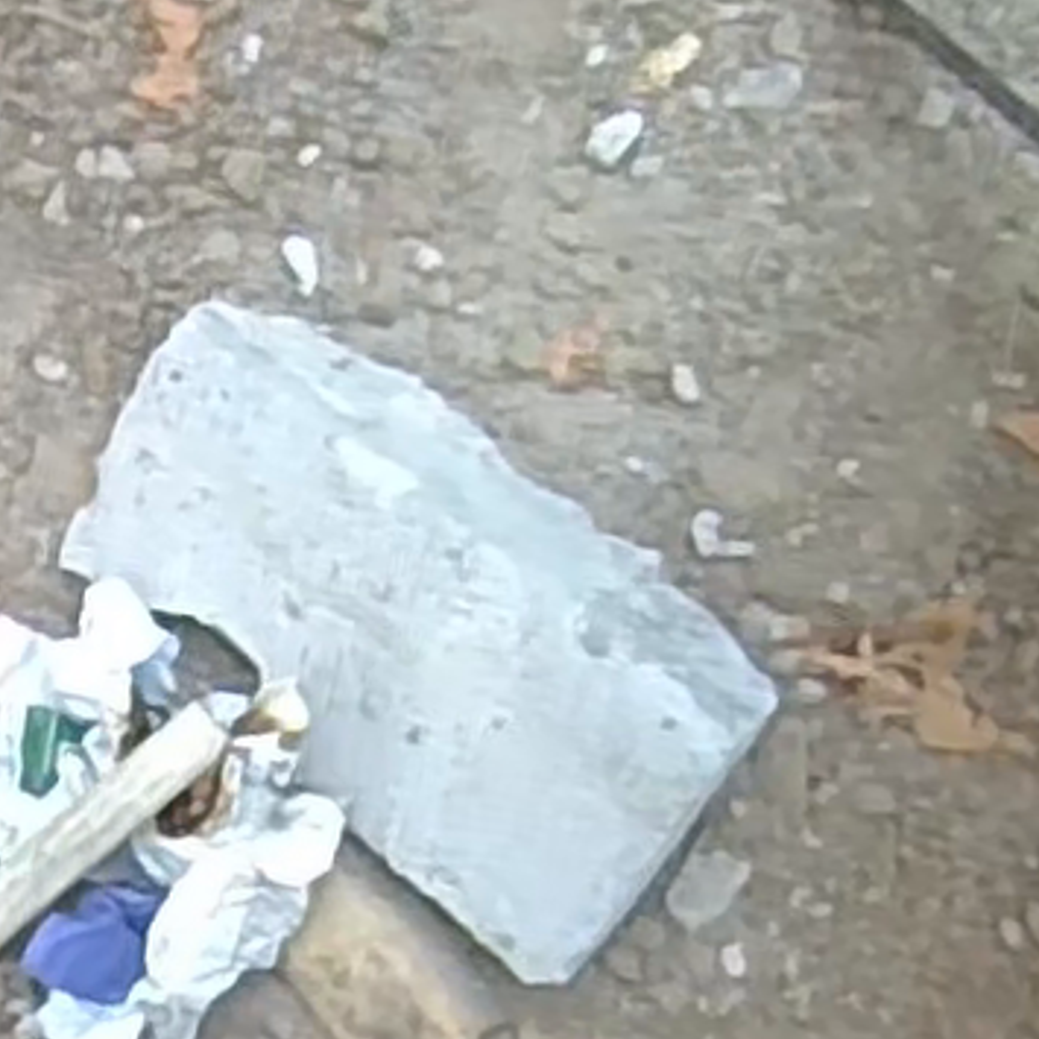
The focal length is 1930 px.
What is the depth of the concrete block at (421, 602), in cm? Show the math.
Opposite edges: (135, 383), (680, 848)
True size ≈ 20.2 cm
Apparent size = √((680 − 135)² + (848 − 383)²) = 716 px
Distance = focal length × true size / apparent size = 1930 × 20.2 / 716 = 54.4 cm
